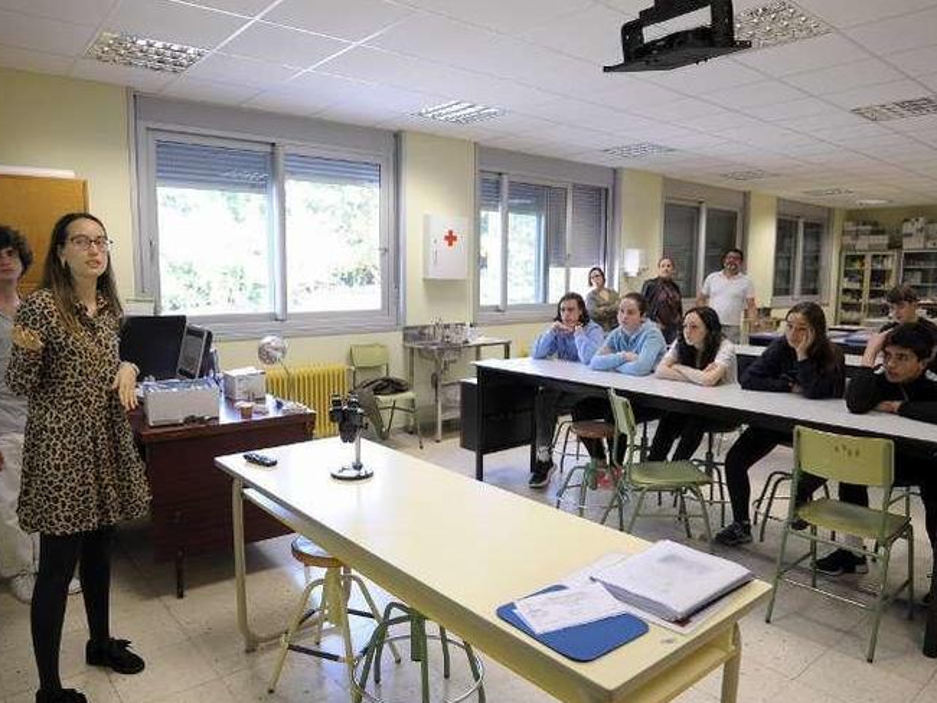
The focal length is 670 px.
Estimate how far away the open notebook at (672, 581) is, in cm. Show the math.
Edges: (591, 574), (752, 577)
Physical span ~ 33.7 cm
Span in the image = sqrt((752 - 591)**2 + (577 - 574)**2) = 161 px
Distance from the camera = focal length * physical span / span in the image = 670 * 33.7 / 161 = 140.2 cm
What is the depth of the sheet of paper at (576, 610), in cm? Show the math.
Edges: (520, 617), (612, 594)
Physical span ~ 18.6 cm
Span in the image = sqrt((612 - 520)**2 + (617 - 594)**2) = 95 px
Distance from the camera = focal length * physical span / span in the image = 670 * 18.6 / 95 = 131.2 cm
